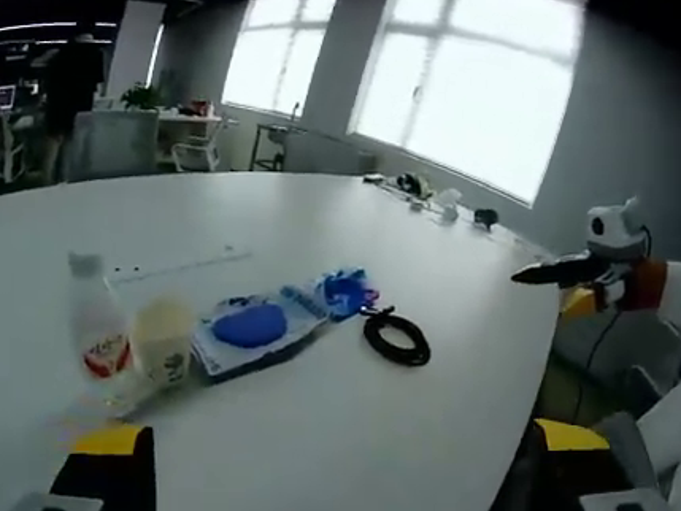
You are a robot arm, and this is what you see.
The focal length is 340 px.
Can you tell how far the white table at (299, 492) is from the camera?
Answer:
Somewhere near 24.6 cm.
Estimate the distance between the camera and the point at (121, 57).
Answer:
386.3 cm or so.
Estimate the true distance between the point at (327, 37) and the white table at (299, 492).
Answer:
I'd say 360.8 cm.
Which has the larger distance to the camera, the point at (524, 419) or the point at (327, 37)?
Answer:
The point at (327, 37).
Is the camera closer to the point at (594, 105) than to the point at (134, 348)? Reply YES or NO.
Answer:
NO
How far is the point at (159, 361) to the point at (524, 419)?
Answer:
It's about 48.9 cm.
